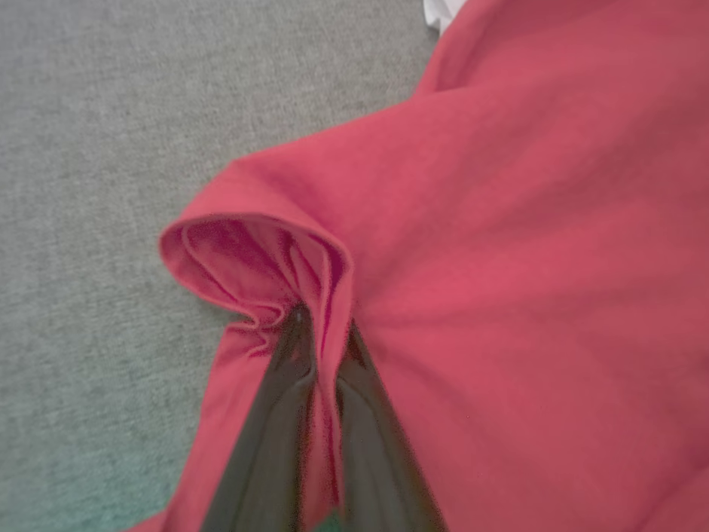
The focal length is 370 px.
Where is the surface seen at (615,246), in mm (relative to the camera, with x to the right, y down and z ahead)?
(71, -5, 106)

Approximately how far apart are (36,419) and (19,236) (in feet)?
0.15

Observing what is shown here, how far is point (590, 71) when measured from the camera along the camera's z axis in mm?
110

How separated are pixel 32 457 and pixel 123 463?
0.02 metres

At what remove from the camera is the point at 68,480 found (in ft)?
0.23

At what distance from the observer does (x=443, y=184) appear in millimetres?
97

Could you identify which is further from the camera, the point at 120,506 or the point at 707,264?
the point at 707,264

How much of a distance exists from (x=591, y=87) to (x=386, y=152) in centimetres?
6.3

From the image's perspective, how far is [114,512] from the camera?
0.07m

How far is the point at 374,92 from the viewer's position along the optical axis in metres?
0.12

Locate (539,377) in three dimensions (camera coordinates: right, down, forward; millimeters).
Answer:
(46, 28, 95)

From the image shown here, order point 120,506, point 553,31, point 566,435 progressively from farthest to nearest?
point 553,31 → point 566,435 → point 120,506

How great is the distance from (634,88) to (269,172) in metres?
0.11

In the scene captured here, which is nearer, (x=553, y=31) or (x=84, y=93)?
(x=84, y=93)

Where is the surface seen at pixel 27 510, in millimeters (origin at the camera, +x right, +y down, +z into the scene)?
(-71, 53, 69)

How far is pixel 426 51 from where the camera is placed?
12.3cm

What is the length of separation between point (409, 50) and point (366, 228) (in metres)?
0.07

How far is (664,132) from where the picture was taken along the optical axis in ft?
0.36

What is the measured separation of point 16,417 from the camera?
0.239 ft

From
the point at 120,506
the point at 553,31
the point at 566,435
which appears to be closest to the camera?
the point at 120,506

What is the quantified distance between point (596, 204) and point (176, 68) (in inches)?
4.99

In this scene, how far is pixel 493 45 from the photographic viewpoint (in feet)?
0.39
